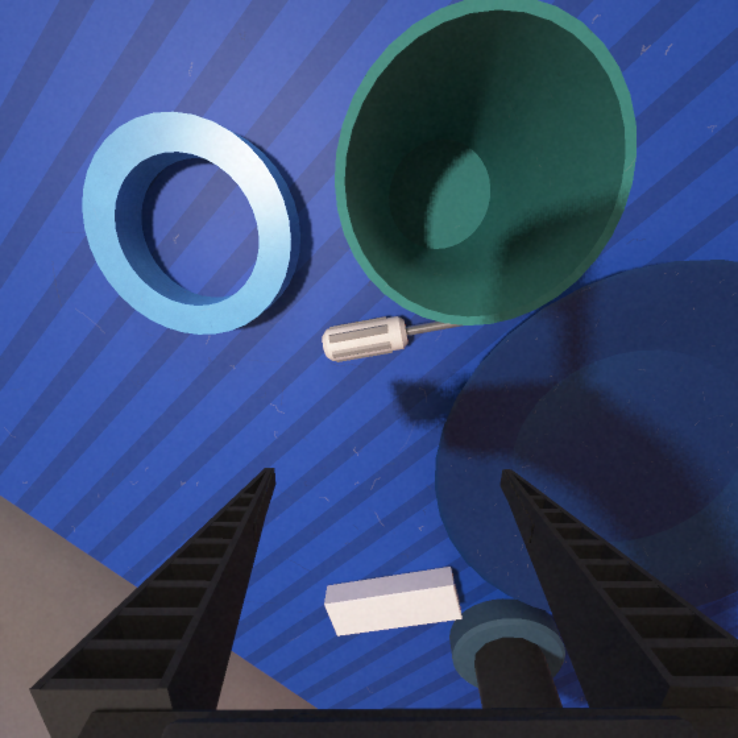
**Is the cup at pixel (485, 160) leftwards compared to the claw? (yes/no)**
no

**I want to know how far the screwdriver at pixel (372, 338) is from the camera. Report lengths in mm. Leave out the unit.**
228

**For alignment with the screwdriver at pixel (372, 338), how should the TCP move across and up or down in its own frame, in mm?**
left: 3; up: 15

**Tell me the sideways offset of the roll of tape at pixel (124, 237) relative to the end effector. Report lengths in mm.**
left: 137

**Q: how far are the fingertips from the plate at pixel (608, 430), in mm? Leave out the unit.**
197

**Estimate the left/right move needed to align the gripper with the block at pixel (393, 601). Report lengths in mm.**
right: 14

**Which of the surface at (36, 339) and the surface at (485, 247) sits nearer to my fingertips?**
surface at (485, 247)

**Would lining up on the surface at (639, 193) mean heading right? (yes/no)**
yes

